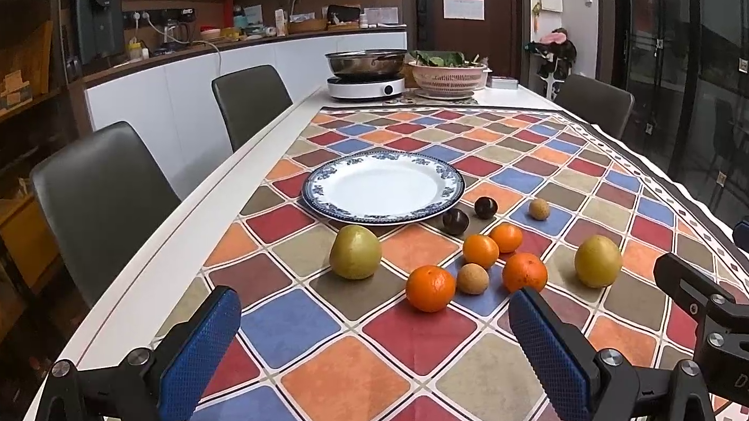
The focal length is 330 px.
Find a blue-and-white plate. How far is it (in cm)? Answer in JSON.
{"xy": [373, 186], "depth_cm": 45.7}
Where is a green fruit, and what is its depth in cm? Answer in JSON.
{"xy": [356, 251], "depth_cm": 27.4}
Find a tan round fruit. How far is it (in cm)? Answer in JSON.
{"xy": [474, 279], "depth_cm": 26.1}
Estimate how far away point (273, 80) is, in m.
1.126
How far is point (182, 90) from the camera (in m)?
1.060
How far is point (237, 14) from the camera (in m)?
2.056
